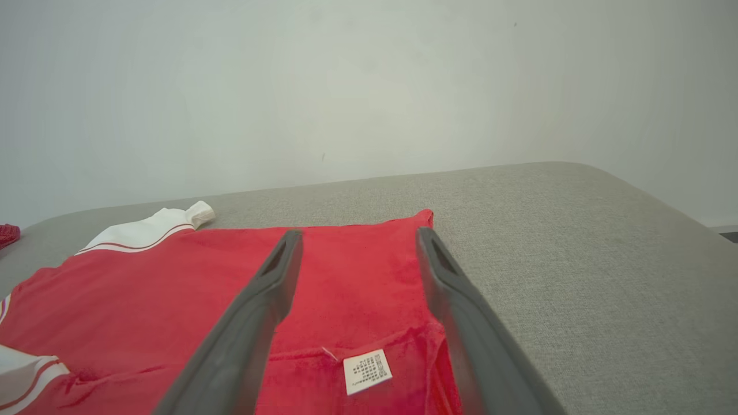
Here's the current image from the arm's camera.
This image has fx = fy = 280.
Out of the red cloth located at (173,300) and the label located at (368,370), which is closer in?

label

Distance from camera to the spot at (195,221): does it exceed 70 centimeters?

No.

